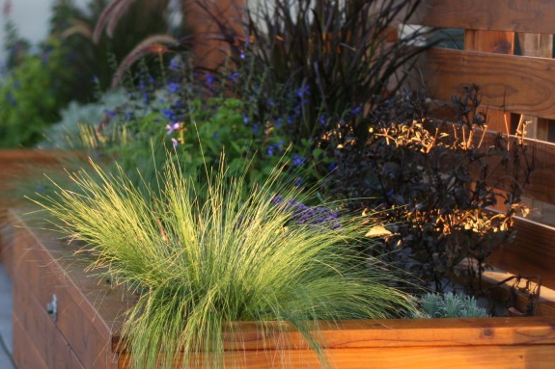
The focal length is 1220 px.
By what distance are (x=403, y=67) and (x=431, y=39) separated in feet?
0.36

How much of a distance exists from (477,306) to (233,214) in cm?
57

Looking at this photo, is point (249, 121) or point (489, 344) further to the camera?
point (249, 121)

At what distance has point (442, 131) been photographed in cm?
315

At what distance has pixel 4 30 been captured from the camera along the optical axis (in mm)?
7124

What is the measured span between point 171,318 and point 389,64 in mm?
1161

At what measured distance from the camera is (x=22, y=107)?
5.67 meters

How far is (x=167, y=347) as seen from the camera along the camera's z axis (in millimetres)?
2309

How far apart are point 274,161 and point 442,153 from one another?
515mm

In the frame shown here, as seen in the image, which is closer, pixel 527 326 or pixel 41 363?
pixel 527 326

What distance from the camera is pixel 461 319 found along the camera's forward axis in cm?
251

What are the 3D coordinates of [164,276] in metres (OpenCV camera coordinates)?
(-0.23, 0.19, 2.50)

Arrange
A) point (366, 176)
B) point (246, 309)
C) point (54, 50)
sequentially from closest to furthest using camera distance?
point (246, 309) < point (366, 176) < point (54, 50)

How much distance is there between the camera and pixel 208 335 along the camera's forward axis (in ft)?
7.60

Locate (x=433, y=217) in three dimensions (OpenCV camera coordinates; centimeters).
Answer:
(35, 7, 277)

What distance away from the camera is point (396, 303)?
108 inches

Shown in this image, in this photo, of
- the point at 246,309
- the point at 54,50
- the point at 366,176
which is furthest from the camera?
the point at 54,50

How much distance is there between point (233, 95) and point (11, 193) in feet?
3.63

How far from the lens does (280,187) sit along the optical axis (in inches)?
116

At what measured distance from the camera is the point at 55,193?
353 centimetres

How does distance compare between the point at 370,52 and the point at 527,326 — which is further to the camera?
the point at 370,52

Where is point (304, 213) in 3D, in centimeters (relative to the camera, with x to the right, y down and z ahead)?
(6, 7, 278)

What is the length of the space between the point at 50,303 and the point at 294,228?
749 millimetres
